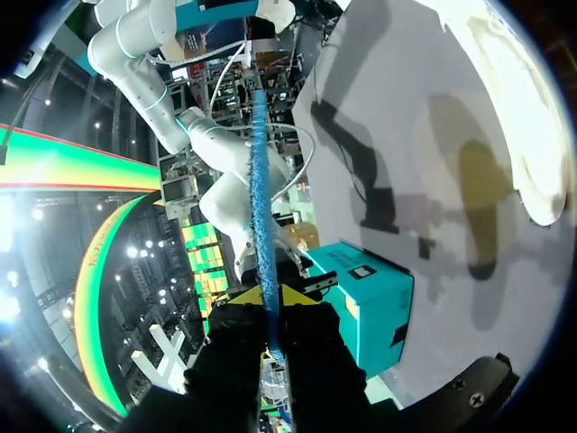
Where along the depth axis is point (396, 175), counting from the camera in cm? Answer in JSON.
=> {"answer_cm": 32.1}
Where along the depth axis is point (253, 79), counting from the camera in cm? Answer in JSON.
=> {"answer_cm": 213.1}
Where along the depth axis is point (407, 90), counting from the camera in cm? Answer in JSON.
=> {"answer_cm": 21.3}
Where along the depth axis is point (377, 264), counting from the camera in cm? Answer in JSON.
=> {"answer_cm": 41.2}
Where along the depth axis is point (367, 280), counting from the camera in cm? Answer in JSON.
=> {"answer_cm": 36.1}
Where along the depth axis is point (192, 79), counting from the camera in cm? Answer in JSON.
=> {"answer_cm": 188.7}
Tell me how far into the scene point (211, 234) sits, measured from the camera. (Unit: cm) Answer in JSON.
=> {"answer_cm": 638.3}
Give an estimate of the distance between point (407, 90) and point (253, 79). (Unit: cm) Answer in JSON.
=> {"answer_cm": 261.2}
